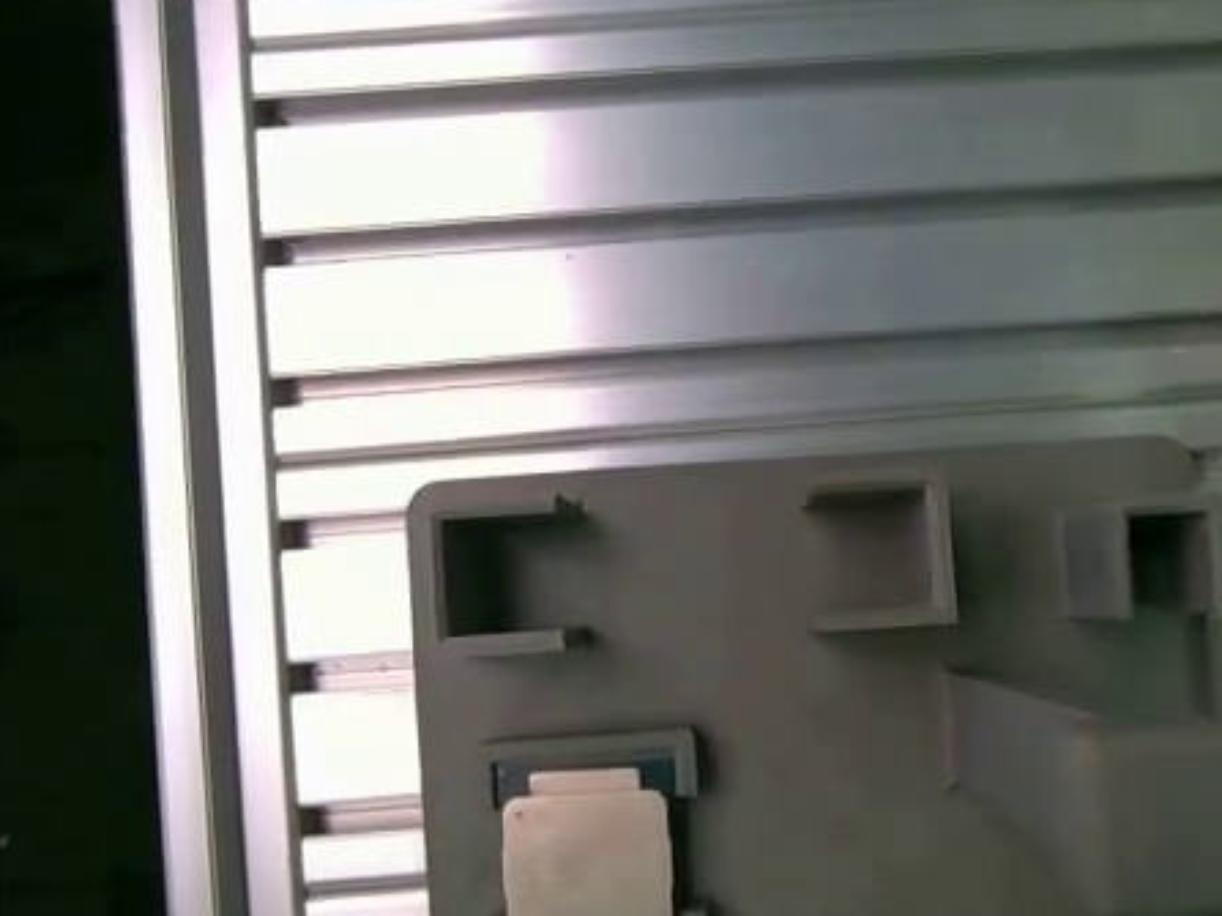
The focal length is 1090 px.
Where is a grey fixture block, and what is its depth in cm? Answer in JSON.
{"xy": [1141, 810], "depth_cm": 15.8}
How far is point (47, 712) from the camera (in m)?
1.117
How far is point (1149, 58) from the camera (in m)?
0.312
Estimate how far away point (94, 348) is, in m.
1.130
